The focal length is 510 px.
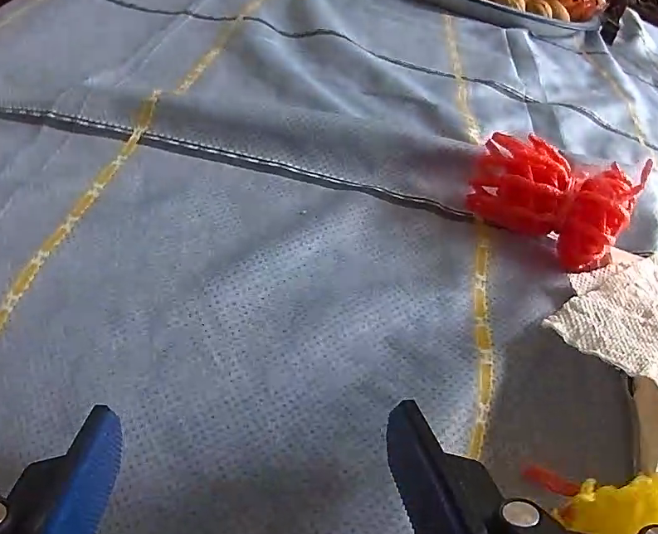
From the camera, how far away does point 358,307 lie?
17.0 centimetres

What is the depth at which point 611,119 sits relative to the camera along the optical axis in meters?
0.326

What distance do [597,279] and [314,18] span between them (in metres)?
0.254

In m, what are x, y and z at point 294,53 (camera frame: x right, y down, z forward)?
(-0.017, -0.128, 0.289)

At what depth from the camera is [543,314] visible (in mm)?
182

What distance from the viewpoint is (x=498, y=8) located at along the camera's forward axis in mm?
394

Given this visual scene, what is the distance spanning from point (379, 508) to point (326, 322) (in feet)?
0.202

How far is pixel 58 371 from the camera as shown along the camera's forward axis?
5.22 inches

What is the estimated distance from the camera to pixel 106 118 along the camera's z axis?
0.213 metres

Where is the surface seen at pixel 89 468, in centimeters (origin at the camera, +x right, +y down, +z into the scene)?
(-4.5, 3.9, 8.5)

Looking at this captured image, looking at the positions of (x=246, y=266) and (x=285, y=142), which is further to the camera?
(x=285, y=142)

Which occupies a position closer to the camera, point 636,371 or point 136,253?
point 636,371

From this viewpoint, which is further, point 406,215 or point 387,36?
point 387,36

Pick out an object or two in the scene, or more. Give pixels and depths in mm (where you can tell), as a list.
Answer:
- bunched orange-red foam fruit net (553, 195)
- frizzy yellow foam fruit net (642, 510)
- pale blue woven tablecloth (105, 284): 157 mm

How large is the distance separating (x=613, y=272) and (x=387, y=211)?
0.100 meters

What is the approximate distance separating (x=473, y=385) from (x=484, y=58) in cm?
27.9

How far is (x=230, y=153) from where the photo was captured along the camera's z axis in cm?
21.3

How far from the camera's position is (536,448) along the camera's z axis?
14.5cm
